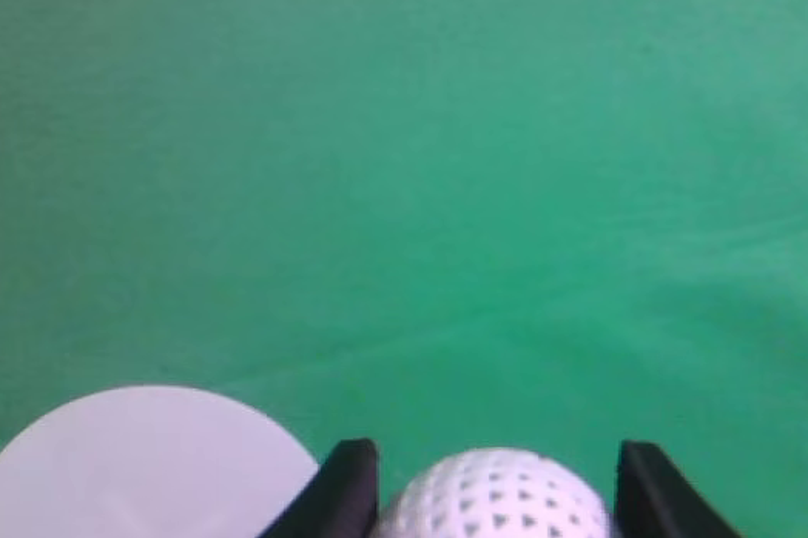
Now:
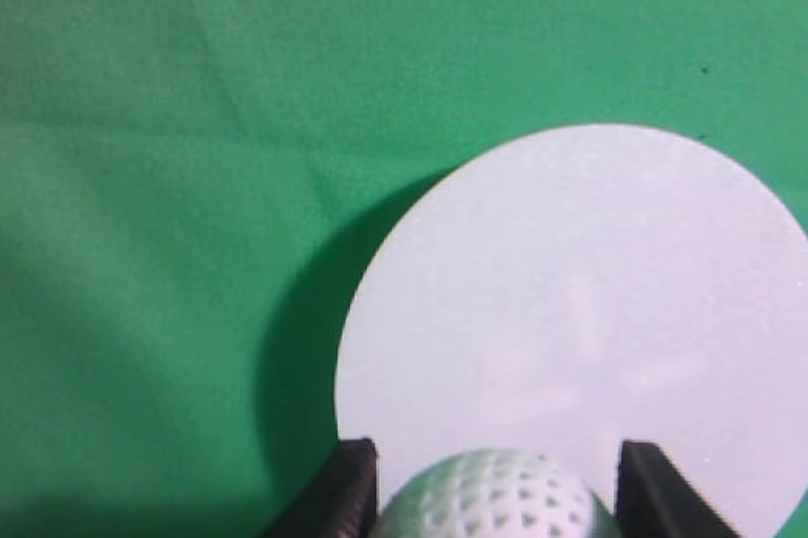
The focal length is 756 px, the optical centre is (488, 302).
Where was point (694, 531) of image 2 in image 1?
on the gripper
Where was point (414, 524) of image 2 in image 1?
moved
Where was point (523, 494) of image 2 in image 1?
moved
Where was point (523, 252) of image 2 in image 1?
[56, 496]
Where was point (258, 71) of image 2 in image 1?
out of view
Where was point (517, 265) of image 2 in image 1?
[57, 506]
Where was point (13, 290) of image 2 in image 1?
out of view
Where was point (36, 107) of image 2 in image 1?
out of view
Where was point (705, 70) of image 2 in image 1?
[139, 325]
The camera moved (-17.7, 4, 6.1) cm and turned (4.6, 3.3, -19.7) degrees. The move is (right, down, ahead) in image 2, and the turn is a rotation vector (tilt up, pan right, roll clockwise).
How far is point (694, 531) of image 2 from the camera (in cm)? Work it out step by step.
In image 1: it moves with the camera, so can't triangulate
Depth ~ 9.0 cm
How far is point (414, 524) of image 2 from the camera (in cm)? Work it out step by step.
In image 1: it moved, so can't triangulate
Depth ~ 9.6 cm
